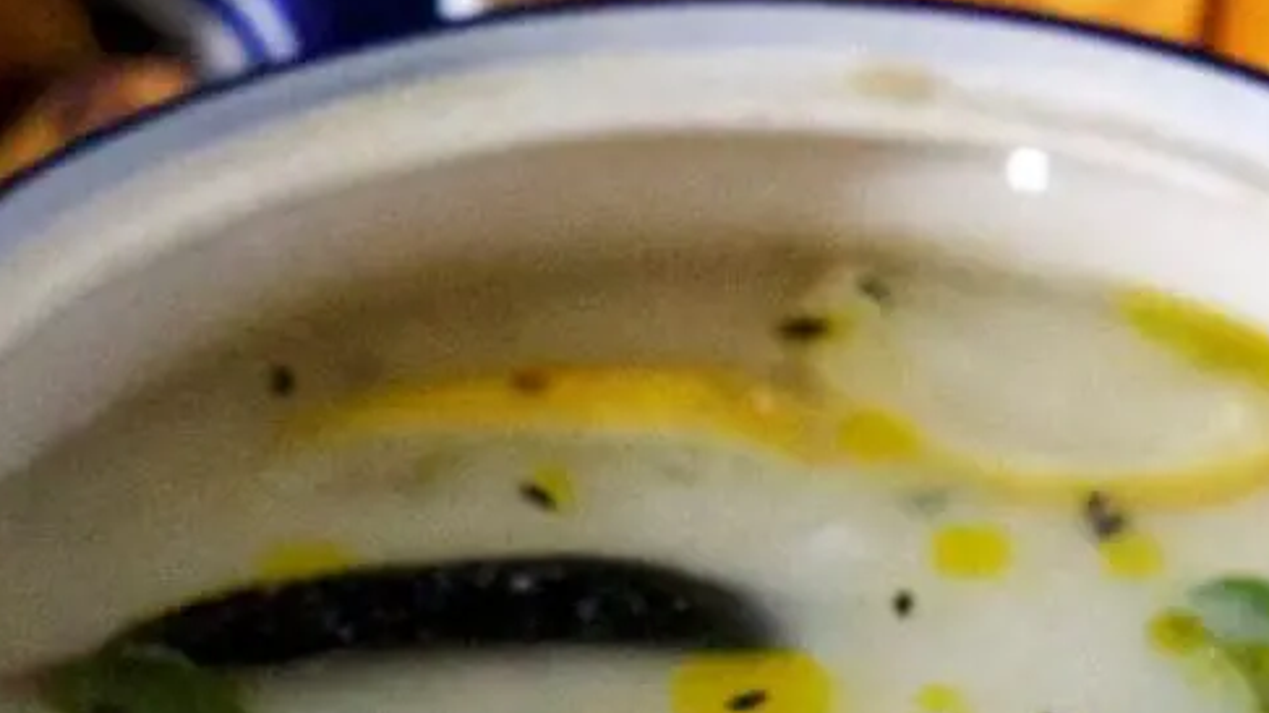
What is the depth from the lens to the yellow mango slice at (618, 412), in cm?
75.9
